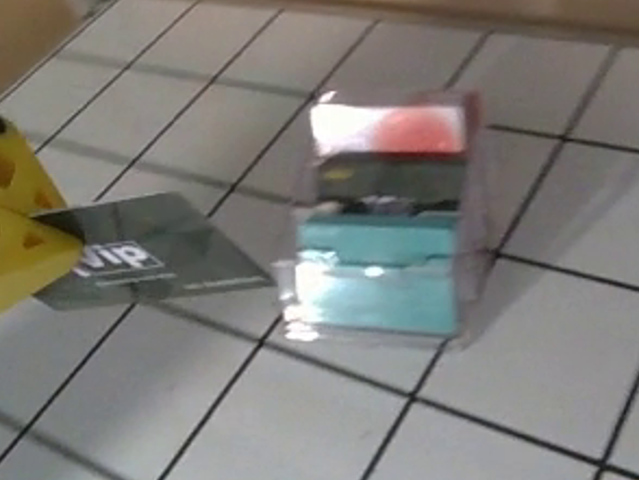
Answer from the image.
Has the surface at (557, 455) got more than 30 centimetres of space between it and the camera?
yes
Has the surface at (596, 352) got more than 26 centimetres of space between it and the camera?
yes
Has the surface at (92, 131) got more than 38 centimetres of space between it and the camera?
yes
Has the surface at (446, 300) got more than 20 centimetres of space between it and the camera?
yes
Has the surface at (246, 450) got more than 20 centimetres of space between it and the camera?
yes
Has the surface at (579, 381) got more than 18 centimetres of space between it and the camera?
yes
what depth is the surface at (303, 309) at
Reply in plain English.
Around 47.2 centimetres.
